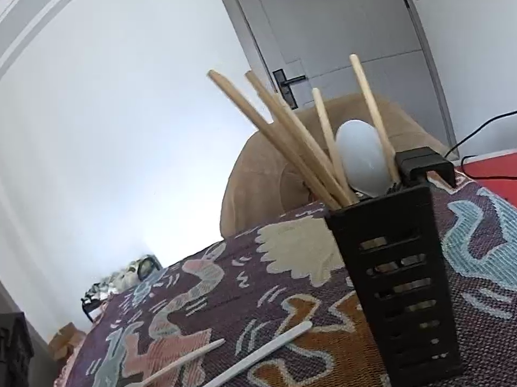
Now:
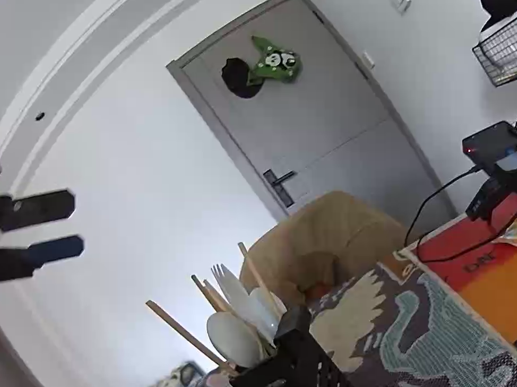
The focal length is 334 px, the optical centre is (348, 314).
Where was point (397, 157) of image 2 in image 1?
[415, 90]
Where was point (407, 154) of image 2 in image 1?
[427, 90]
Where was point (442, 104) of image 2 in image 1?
[487, 50]
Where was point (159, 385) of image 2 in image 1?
[114, 277]
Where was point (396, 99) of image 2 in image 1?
[433, 34]
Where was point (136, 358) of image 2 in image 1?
[94, 246]
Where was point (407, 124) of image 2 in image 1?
[436, 61]
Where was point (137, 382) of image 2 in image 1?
[91, 273]
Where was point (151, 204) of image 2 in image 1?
[144, 83]
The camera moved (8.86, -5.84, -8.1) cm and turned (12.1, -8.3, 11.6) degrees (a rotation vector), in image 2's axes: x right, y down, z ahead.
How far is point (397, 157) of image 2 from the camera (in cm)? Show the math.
In image 1: (415, 90)
Lens distortion: too large to triangulate
Depth by eye ~ 165.6 cm
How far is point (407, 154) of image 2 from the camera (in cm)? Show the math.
In image 1: (427, 90)
Lens distortion: too large to triangulate
Depth by eye ~ 165.1 cm
